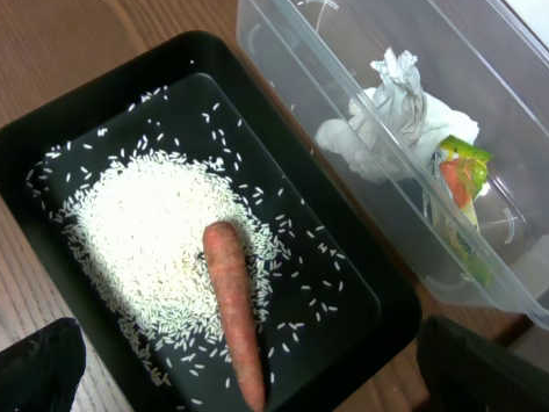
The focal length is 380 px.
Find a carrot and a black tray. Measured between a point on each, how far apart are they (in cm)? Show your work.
Carrot: at (223, 247), depth ≈ 25.7 cm
Black tray: at (349, 342), depth ≈ 27.7 cm
Offset across the image ≈ 11.7 cm
Depth offset = 27.7 − 25.7 = 2.0 cm
Straight-line distance = √(offset across the image² + depth offset²) = √(11.7² + 2.0²) = 11.9 cm
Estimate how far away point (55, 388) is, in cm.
8.3
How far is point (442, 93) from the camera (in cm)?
34.5
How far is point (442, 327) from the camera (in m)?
0.086
